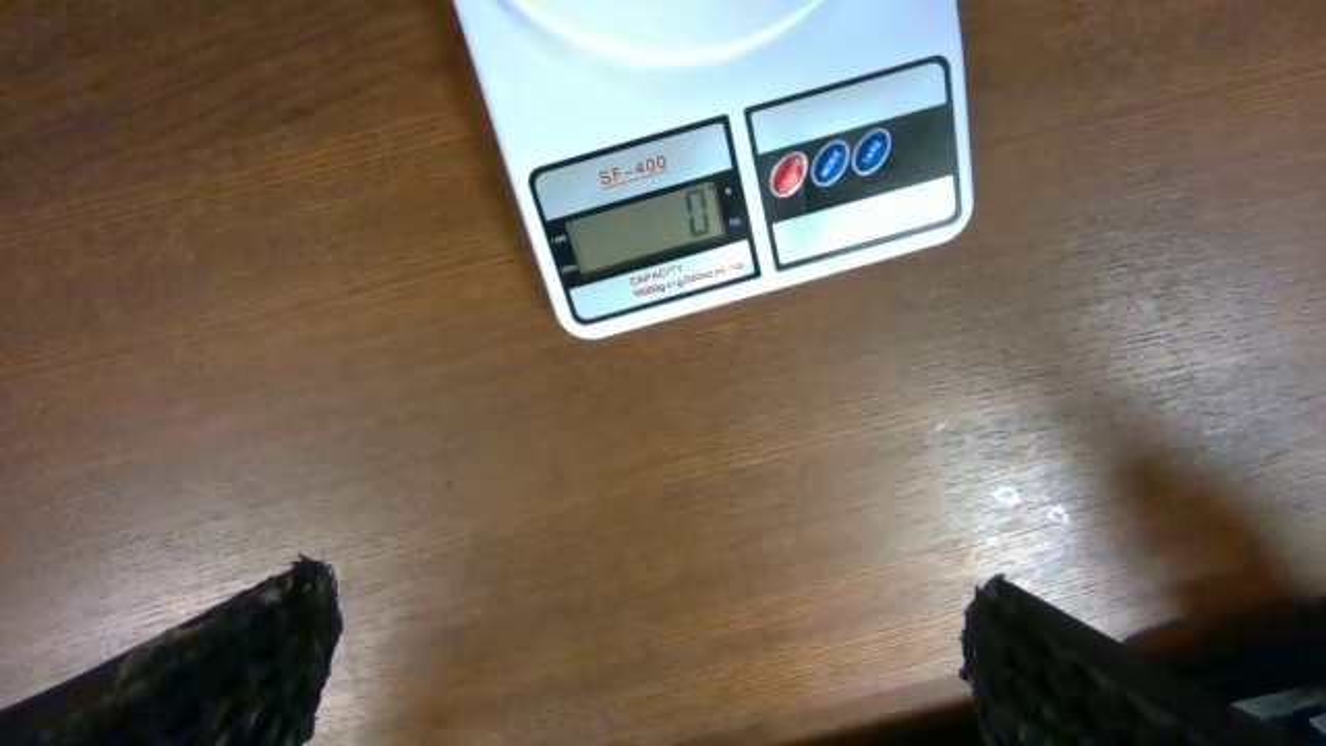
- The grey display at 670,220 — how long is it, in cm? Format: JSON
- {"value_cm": 5}
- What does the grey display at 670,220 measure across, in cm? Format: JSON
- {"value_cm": 2}
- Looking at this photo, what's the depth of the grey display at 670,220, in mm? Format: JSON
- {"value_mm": 229}
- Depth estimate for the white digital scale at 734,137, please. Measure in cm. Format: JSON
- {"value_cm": 22}
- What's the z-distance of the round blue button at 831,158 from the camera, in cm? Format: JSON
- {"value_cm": 23}
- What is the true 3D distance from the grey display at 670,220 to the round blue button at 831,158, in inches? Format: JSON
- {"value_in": 2}
